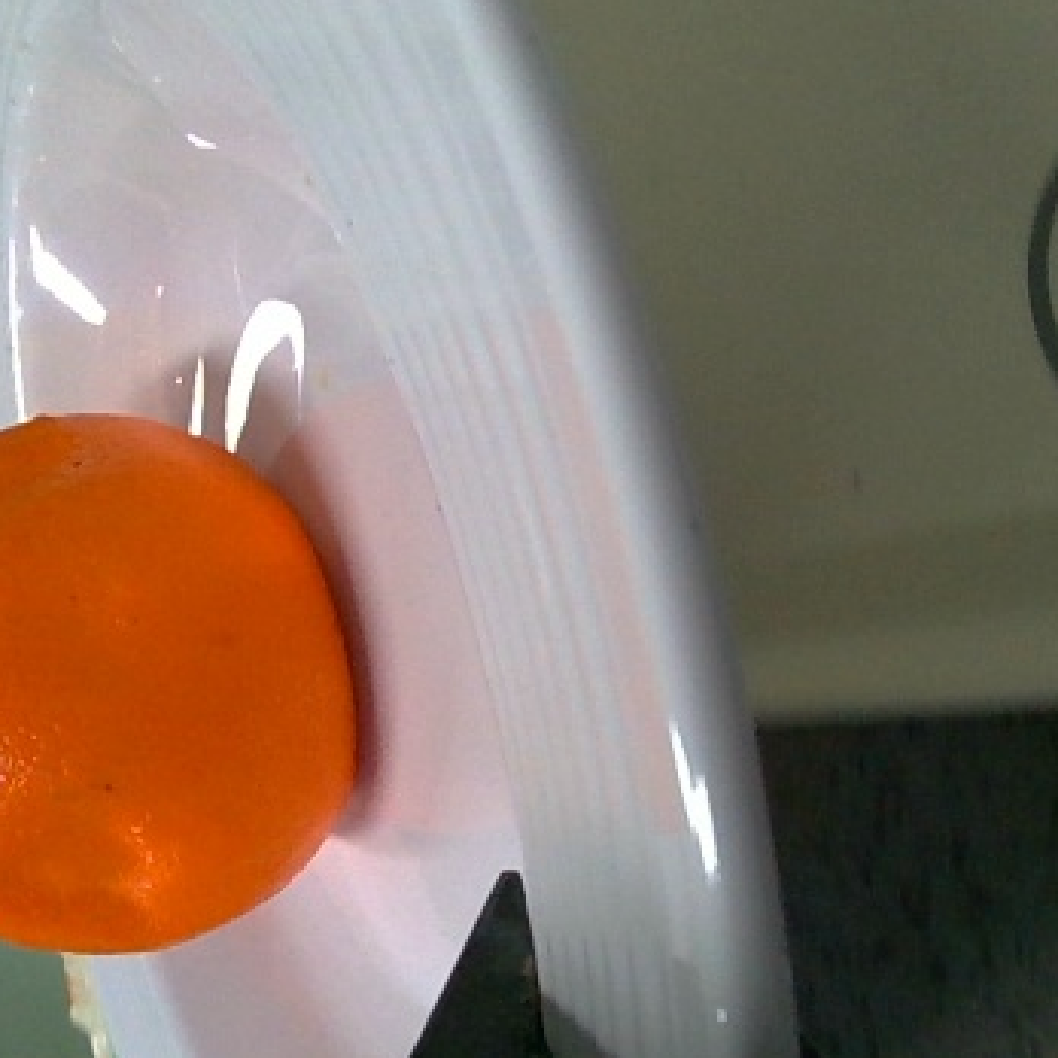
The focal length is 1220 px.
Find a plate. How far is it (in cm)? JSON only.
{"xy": [256, 190], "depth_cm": 15.4}
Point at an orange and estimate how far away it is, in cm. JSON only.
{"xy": [95, 600], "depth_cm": 14.8}
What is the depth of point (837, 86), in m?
0.140
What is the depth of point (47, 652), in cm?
14.4
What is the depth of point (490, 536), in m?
0.070
